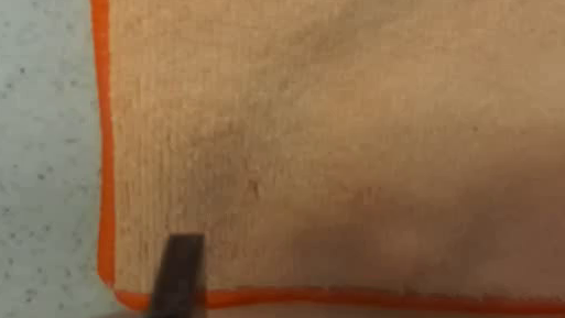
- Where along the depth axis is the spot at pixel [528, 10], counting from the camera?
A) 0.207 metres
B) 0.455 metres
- A
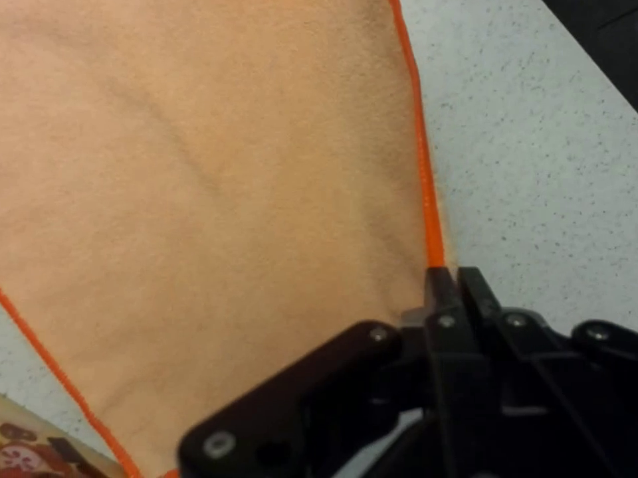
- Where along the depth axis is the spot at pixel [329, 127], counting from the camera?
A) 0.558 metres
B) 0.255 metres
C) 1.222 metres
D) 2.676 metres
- B
